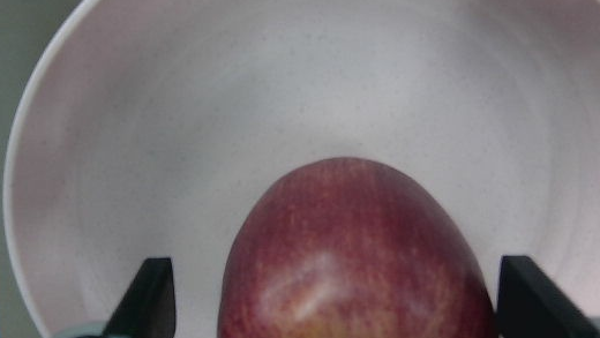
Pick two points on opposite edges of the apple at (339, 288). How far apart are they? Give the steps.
Real size ≈ 6.4 cm
Edges: (222, 288), (486, 288)
Size in the image = 486 − 222 = 264 px
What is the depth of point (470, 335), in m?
0.116
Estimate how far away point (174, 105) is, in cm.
16.5
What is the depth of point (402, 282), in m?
0.115
